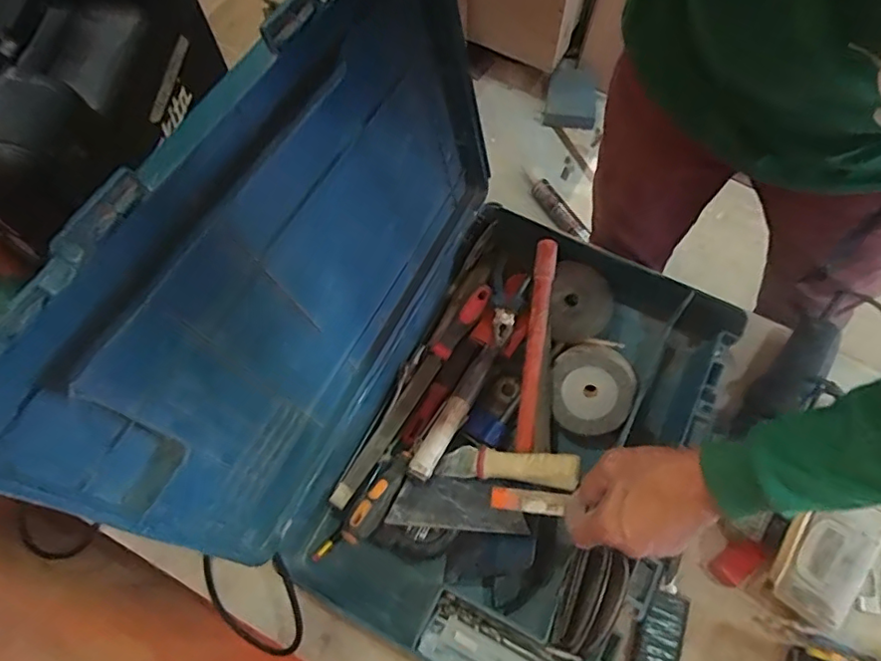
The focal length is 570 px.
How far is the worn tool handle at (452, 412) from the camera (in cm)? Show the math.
Opposite edges: (496, 344), (414, 477)
True size ≈ 17.4 cm
Size in pixels = sqrt((496 - 414)^2 + (477 - 344)^2) = 156 px
Depth = focal length * true size / size in pixels = 570 * 17.4 / 156 = 63.6 cm
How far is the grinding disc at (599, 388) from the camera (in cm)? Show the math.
Opposite edges: (593, 339), (593, 437)
True size ≈ 11.5 cm
Size in pixels = 437 - 339 = 98 px
Depth = focal length * true size / size in pixels = 570 * 11.5 / 98 = 66.9 cm
